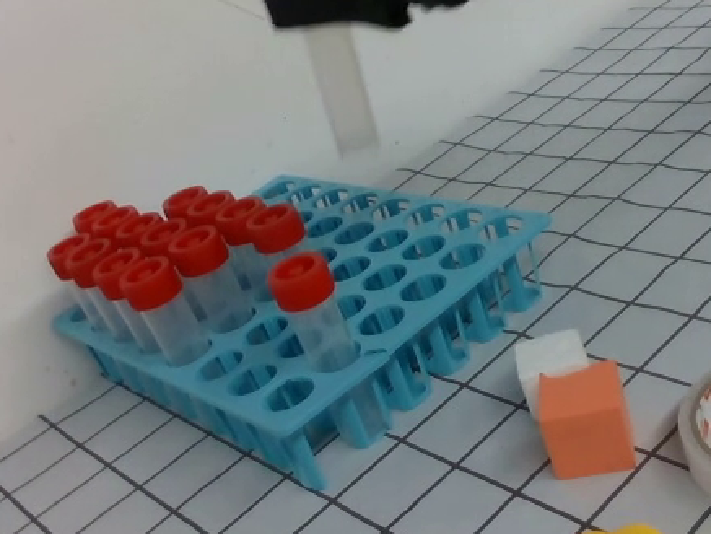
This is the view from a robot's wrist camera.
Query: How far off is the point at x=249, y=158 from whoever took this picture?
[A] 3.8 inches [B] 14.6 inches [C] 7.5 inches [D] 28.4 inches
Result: D
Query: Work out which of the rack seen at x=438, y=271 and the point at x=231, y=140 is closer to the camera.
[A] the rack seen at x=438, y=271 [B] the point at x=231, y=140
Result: A
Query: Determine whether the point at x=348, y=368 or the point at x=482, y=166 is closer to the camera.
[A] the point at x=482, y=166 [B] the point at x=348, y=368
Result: B
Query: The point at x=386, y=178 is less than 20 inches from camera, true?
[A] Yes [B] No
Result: B
